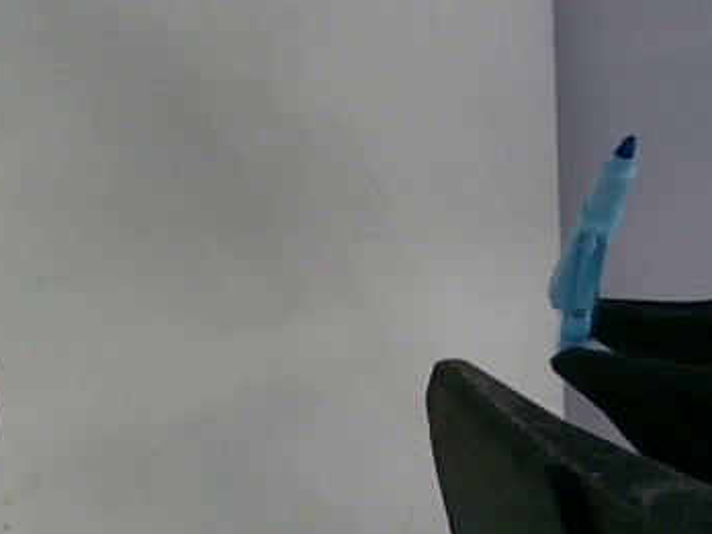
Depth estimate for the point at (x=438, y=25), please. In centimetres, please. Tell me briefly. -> The distance between the lens and the point at (x=438, y=25) is 61.7 centimetres.
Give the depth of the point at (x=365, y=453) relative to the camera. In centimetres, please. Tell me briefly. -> The camera sees the point at (x=365, y=453) at a depth of 51.9 centimetres.
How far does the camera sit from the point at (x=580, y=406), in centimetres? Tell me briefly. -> The point at (x=580, y=406) has a depth from the camera of 88.8 centimetres.
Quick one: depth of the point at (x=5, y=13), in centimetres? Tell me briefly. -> The distance between the lens and the point at (x=5, y=13) is 29.3 centimetres.
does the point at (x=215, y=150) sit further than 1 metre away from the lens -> nope
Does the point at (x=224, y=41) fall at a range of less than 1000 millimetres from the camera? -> yep
